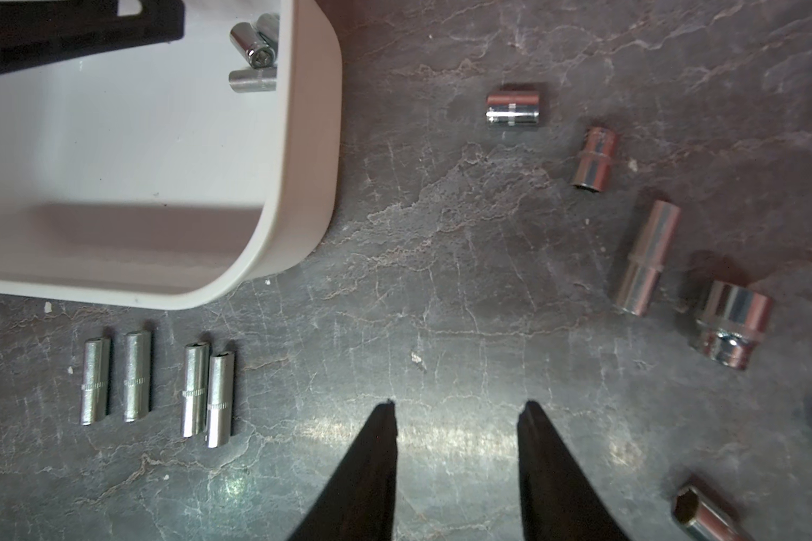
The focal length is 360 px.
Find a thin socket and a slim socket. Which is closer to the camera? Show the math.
Thin socket: at (652, 244), depth: about 15.6 cm
Slim socket: at (140, 339), depth: about 21.4 cm
Depths: 15.6 < 21.4
Answer: thin socket
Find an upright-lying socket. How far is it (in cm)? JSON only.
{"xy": [221, 364], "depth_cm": 20.6}
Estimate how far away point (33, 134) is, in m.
0.251
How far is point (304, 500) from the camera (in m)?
0.194
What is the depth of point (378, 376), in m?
0.190
